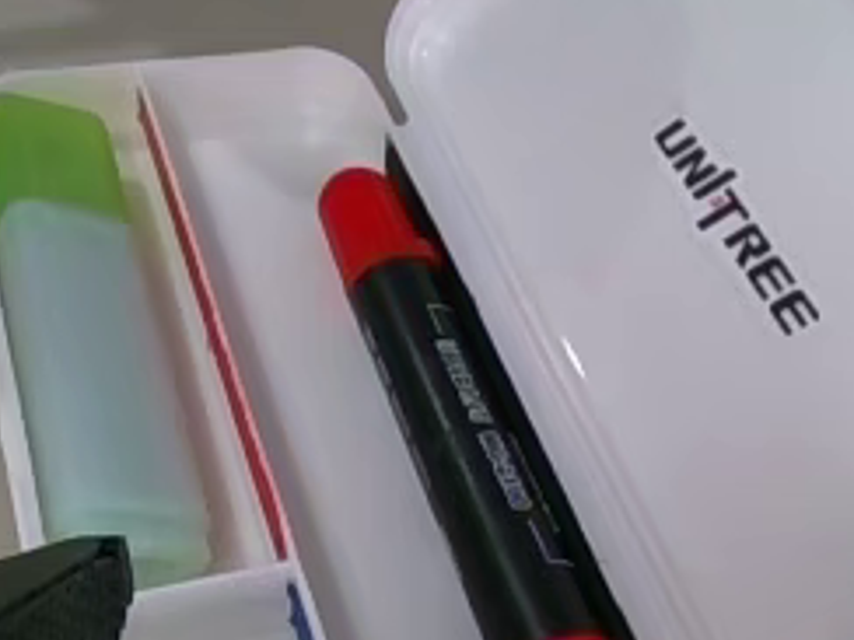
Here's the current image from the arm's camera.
1. If the robot grabbed at the view's centre and missed the lid, on which side of the lid did that attempt land, right or left?
left
2. Suppose a half-photo thumbnail must include the lid. Which half, left or right, should it show?
right
